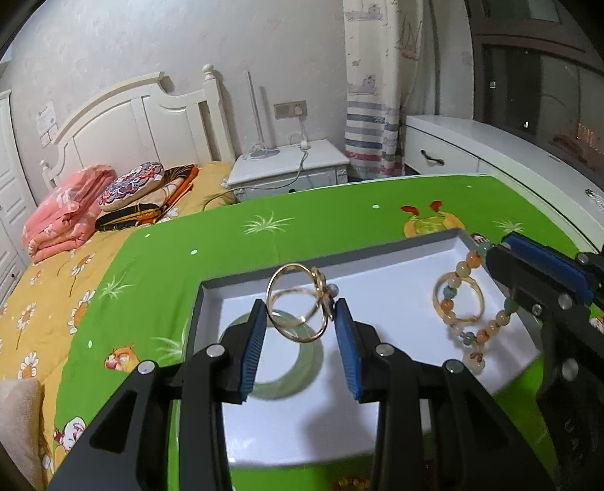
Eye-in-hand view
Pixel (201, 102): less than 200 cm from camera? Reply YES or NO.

YES

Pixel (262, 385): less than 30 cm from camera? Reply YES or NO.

YES

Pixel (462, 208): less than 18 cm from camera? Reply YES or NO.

NO

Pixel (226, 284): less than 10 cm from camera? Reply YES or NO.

NO

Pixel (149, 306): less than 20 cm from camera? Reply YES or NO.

NO

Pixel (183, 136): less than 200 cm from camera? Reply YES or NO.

YES

